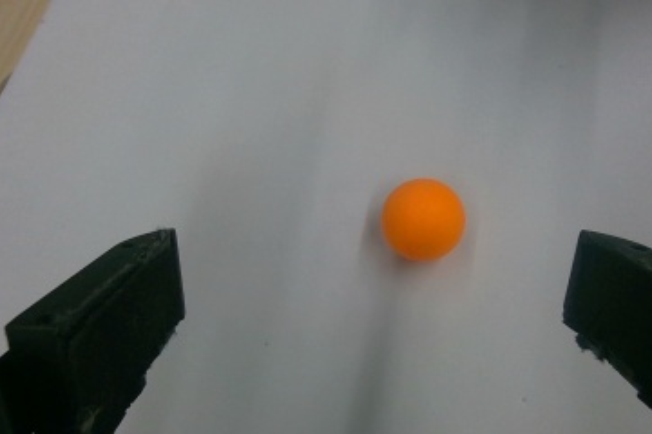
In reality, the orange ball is 3.8 centimetres wide.
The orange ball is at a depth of 17.7 centimetres.
